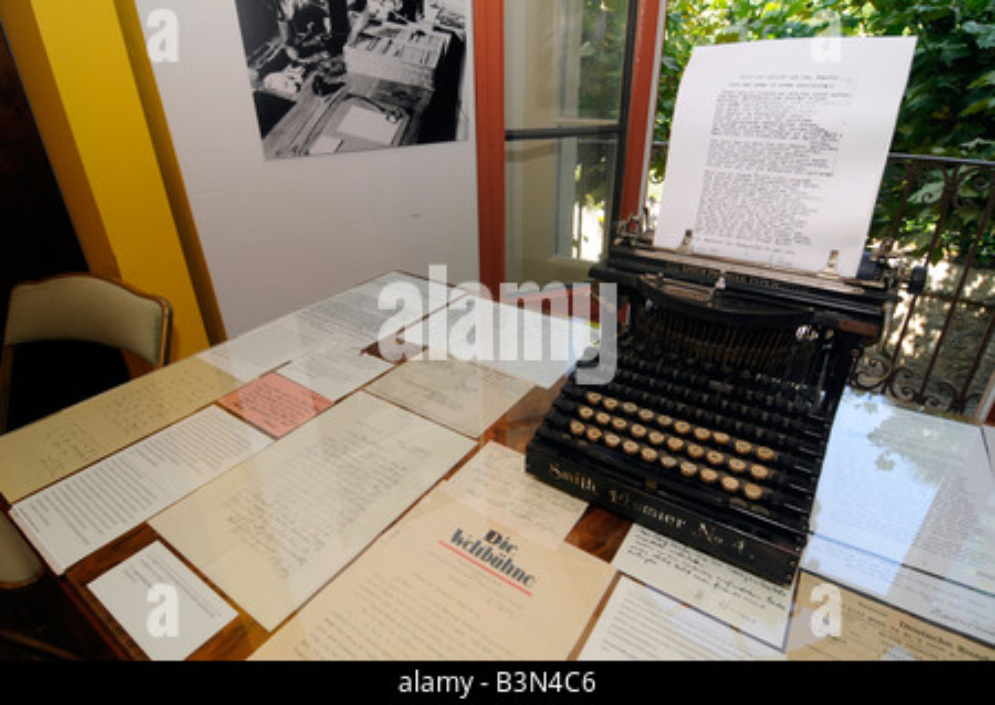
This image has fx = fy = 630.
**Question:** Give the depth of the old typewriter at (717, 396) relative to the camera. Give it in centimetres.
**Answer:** Maybe 56.6cm.

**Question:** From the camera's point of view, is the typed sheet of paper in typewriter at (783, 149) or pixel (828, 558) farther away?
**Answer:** The typed sheet of paper in typewriter at (783, 149) is deeper.

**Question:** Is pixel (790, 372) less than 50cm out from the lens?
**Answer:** Nope

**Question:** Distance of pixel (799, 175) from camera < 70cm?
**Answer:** Yep

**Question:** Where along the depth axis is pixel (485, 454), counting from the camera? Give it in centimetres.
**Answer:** Roughly 61.6cm from the viewpoint.

